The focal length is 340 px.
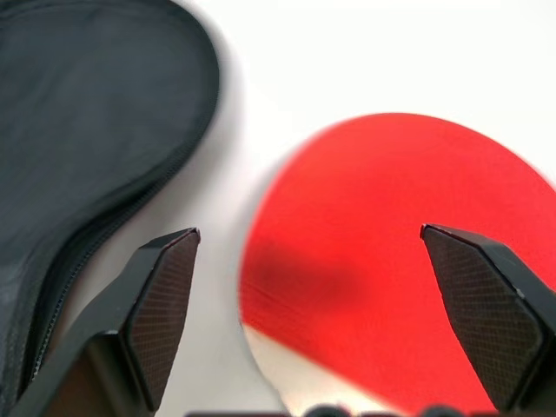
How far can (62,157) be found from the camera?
187 millimetres

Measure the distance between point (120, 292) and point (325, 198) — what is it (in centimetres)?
13.4

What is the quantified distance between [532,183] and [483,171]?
33 mm

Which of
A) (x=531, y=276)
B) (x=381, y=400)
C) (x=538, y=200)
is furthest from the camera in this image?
(x=538, y=200)

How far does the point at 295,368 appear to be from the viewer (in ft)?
0.509

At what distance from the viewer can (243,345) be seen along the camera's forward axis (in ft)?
0.522

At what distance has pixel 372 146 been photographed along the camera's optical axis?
0.207 meters

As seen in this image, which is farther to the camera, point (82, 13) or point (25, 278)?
point (82, 13)

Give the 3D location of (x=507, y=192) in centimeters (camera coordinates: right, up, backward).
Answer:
(14.2, 1.0, -20.5)

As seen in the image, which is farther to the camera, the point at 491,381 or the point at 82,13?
the point at 82,13

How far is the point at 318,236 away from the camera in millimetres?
175

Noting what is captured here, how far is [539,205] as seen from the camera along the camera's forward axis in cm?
20.4

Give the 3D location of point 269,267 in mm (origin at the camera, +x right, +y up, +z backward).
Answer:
(-2, -29, -168)

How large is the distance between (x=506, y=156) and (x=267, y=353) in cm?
19.3

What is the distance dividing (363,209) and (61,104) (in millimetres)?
188

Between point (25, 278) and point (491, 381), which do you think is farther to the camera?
point (25, 278)

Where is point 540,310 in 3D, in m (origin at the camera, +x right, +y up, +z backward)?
(0.049, -0.019, -0.061)

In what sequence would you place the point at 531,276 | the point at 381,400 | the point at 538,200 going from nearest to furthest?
the point at 531,276 < the point at 381,400 < the point at 538,200

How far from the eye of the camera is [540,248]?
0.189m

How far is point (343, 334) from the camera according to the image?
0.159 metres

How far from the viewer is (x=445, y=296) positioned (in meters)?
0.093
